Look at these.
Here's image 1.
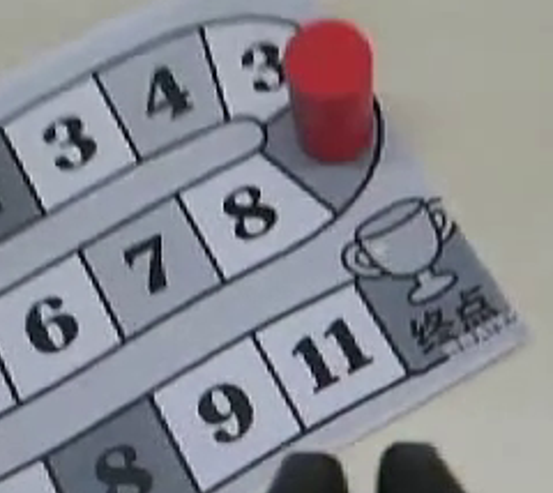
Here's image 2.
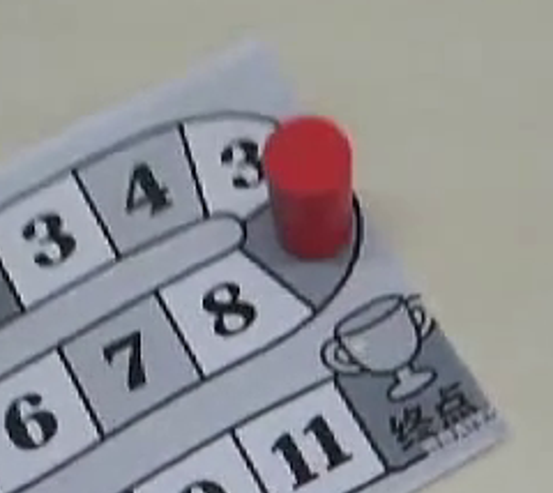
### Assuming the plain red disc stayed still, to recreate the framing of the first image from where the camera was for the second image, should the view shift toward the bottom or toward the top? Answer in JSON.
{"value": "toward the bottom"}

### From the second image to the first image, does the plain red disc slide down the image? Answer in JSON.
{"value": "no"}

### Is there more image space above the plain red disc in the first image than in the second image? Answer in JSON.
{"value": "no"}

